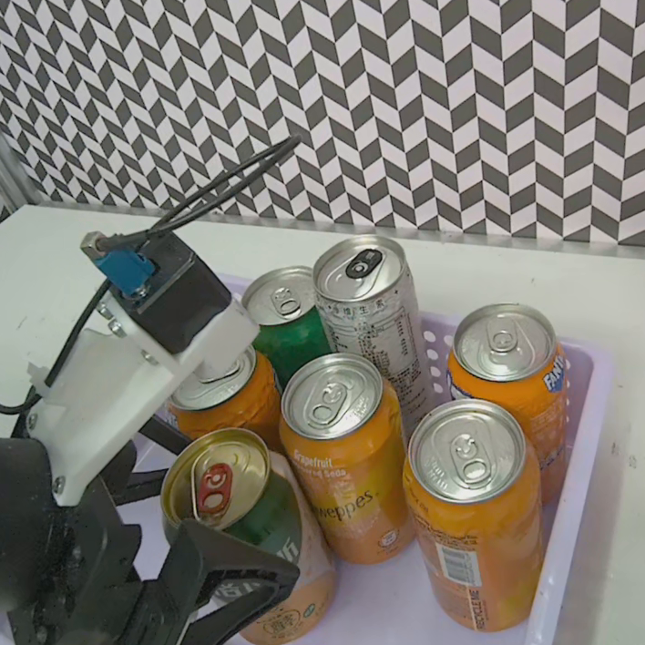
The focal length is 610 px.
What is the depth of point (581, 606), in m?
0.333
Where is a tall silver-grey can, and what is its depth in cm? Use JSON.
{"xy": [366, 304], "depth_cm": 33.0}
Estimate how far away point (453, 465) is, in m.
0.275
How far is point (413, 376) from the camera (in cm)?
37.4
